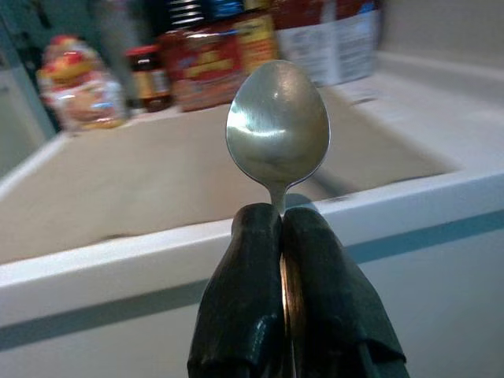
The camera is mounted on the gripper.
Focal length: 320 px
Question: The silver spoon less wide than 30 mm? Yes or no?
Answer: No.

